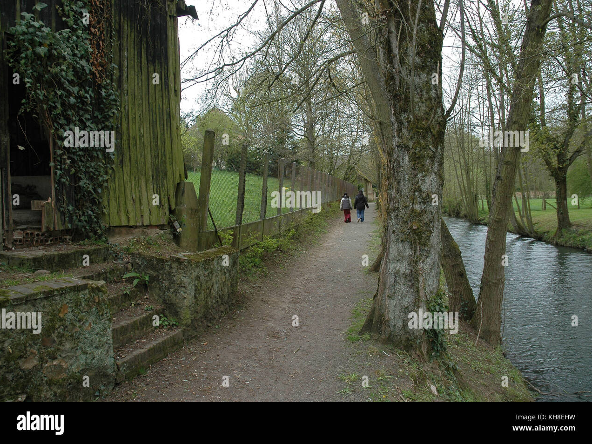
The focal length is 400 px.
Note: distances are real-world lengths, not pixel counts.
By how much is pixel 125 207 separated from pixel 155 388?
323 cm

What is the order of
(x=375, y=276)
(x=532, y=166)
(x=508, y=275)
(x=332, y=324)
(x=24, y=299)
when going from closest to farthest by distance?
(x=24, y=299) → (x=332, y=324) → (x=375, y=276) → (x=508, y=275) → (x=532, y=166)

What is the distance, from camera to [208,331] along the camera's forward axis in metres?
5.66

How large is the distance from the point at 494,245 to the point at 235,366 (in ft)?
18.1

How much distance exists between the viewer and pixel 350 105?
46.9 ft

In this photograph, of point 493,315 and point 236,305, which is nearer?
point 236,305

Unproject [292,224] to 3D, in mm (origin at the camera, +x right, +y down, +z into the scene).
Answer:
(-128, 83, 13078)

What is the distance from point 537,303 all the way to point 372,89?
805cm

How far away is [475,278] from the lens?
12977 millimetres

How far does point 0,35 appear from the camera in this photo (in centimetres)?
474

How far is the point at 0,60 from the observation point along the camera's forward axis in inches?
188

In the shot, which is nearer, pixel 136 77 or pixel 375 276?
pixel 136 77

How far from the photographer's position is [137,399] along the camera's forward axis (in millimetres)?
3809

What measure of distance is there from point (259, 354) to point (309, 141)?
18.6 m

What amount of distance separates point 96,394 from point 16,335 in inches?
39.6

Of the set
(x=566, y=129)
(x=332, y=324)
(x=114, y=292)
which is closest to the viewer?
(x=114, y=292)

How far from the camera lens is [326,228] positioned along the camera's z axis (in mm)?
18188

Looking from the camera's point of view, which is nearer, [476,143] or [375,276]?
[375,276]

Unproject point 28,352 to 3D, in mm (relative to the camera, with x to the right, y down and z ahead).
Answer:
(-2033, 989, 3078)

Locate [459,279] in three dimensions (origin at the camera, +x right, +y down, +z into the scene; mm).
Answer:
(3362, 1194, 8344)

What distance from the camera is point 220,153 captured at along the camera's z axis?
8.55m

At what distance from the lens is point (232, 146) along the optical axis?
917 cm

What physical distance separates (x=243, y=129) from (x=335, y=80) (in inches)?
121
